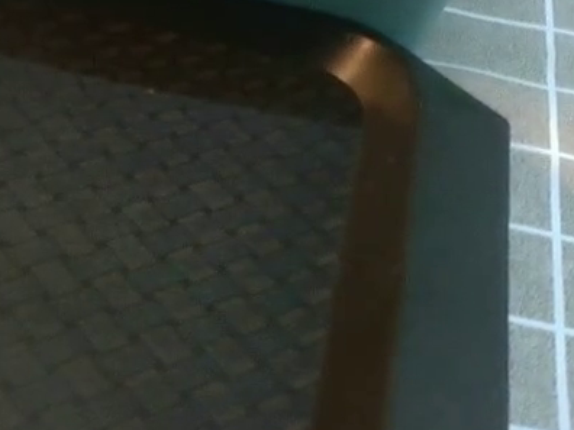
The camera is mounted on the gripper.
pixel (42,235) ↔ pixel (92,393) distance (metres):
0.055
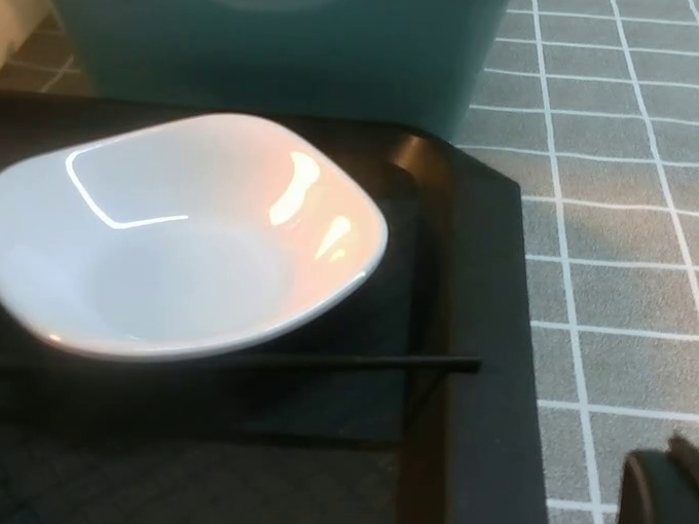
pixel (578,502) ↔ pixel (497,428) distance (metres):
0.046
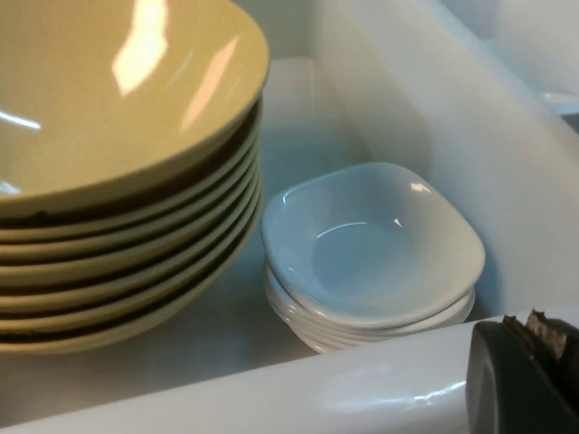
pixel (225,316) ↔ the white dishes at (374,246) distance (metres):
0.111
